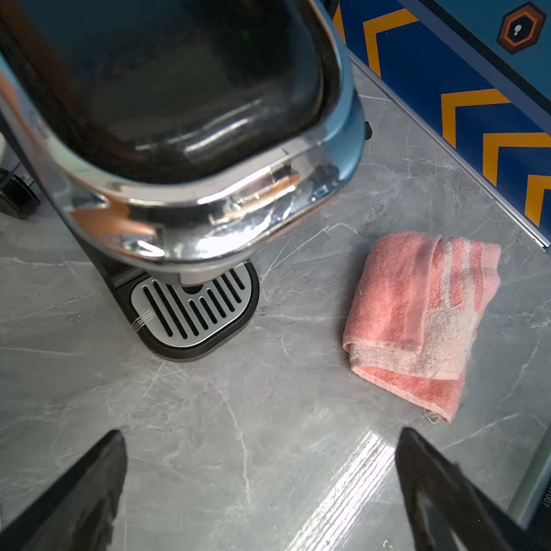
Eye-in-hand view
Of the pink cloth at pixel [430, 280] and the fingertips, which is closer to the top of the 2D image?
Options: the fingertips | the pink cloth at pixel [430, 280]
the pink cloth at pixel [430, 280]
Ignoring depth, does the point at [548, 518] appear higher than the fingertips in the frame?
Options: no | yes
no
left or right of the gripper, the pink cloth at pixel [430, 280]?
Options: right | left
right
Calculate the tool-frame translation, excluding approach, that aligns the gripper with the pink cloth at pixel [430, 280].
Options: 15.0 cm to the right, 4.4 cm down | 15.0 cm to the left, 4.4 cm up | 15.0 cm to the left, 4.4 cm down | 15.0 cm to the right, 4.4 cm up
15.0 cm to the right, 4.4 cm down
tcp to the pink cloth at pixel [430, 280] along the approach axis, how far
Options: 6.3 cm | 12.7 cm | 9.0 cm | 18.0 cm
18.0 cm
